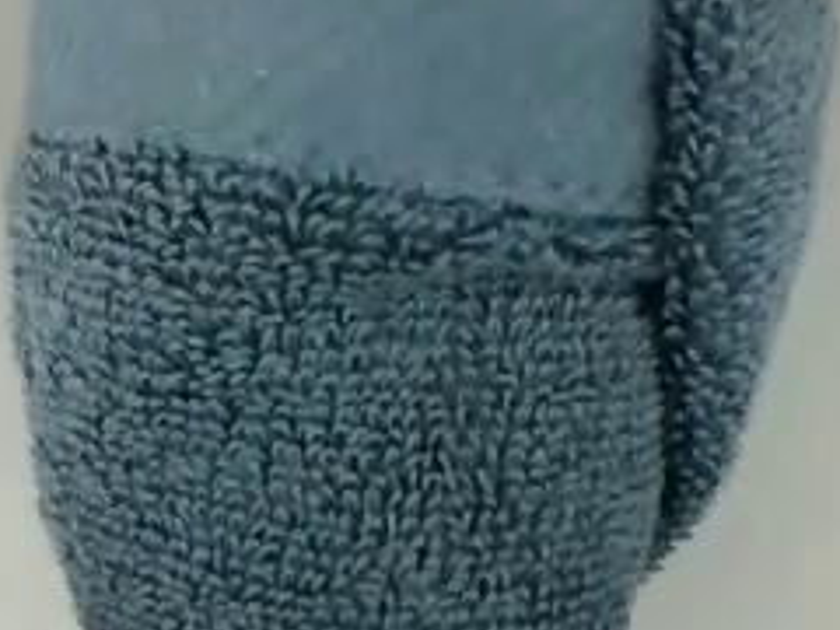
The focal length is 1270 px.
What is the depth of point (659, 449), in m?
0.099
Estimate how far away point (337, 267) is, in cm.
8.9
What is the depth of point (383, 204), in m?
0.089
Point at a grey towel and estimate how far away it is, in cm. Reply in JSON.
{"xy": [407, 208], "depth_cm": 8.9}
